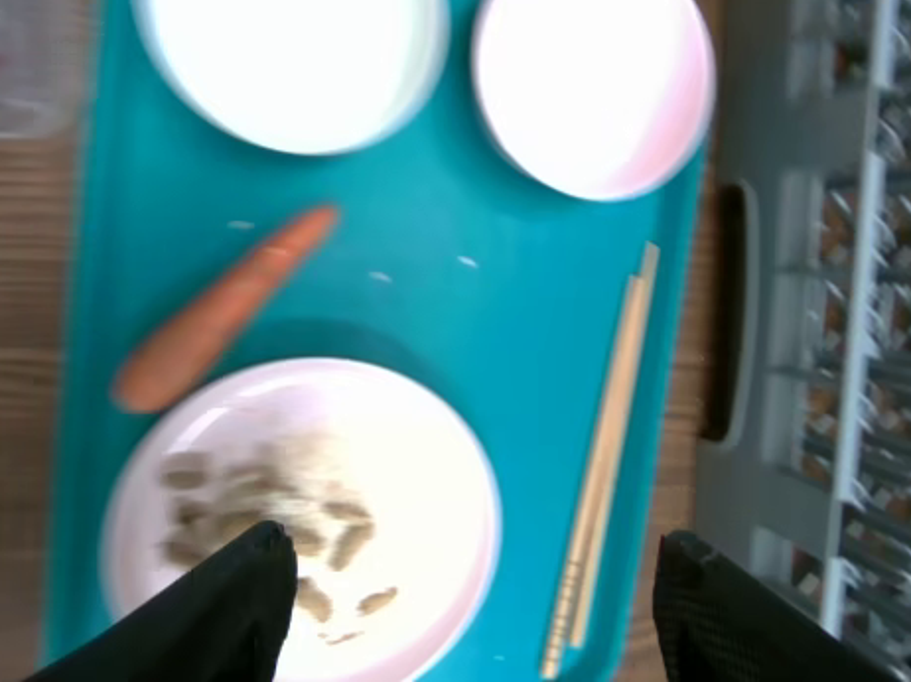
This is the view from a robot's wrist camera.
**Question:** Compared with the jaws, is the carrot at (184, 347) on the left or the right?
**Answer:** Left, that's it.

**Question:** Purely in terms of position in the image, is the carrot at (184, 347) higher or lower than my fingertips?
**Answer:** In the image, the carrot at (184, 347) appears higher than the fingertips.

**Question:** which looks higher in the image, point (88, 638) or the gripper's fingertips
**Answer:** In the image, the gripper's fingertips appear higher than point (88, 638).

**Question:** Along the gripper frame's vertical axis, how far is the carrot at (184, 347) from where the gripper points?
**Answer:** It's 6.0 cm down in the gripper's frame.

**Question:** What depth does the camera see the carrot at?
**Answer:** Close to 28.2 cm.

